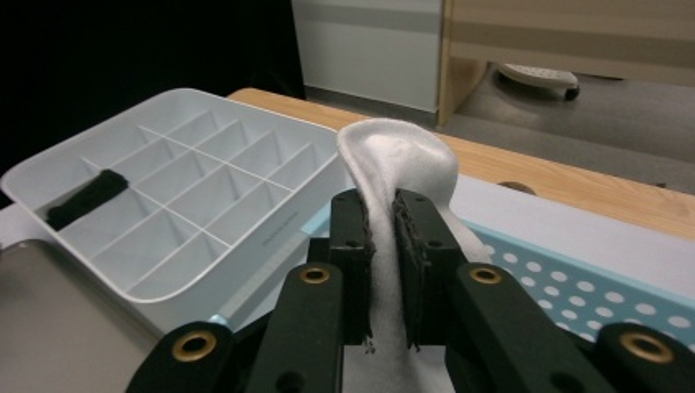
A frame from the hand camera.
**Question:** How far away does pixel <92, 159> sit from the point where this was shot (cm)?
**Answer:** Somewhere near 43.9 centimetres.

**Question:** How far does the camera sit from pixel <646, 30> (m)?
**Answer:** About 1.026 metres from the camera.

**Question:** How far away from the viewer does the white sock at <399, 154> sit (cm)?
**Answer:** The camera is 12.1 centimetres from the white sock at <399, 154>.

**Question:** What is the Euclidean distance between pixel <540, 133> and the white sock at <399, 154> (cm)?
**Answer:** Close to 155.6 centimetres.

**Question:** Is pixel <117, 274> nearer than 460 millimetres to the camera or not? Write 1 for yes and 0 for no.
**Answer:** 1

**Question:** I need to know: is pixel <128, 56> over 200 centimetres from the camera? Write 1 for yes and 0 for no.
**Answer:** 0

